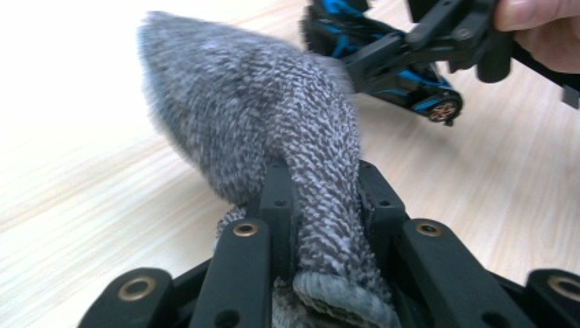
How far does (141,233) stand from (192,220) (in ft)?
0.089

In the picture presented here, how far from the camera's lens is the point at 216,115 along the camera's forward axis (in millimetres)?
101

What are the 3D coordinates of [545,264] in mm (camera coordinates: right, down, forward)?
(189, 75, 217)

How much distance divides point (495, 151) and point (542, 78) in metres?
0.214

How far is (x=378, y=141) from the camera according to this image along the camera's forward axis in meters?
0.247

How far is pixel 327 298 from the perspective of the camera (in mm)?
66

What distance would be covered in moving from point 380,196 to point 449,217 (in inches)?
6.87

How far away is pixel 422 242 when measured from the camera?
6.4 cm

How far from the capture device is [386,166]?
233 millimetres

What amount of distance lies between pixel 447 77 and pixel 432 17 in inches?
8.55

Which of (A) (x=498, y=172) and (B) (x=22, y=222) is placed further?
(A) (x=498, y=172)

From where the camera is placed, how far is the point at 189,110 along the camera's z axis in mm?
106

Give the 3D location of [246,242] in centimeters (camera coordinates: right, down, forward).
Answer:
(-0.9, 1.7, 6.4)

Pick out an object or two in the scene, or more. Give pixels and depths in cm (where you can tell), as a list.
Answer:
- cloth [253, 116]: 9.7 cm
- car [419, 92]

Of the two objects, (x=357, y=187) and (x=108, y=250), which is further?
(x=108, y=250)

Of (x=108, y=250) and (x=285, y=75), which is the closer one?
(x=285, y=75)

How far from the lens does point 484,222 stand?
0.226 meters

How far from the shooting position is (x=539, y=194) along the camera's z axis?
26.0 cm
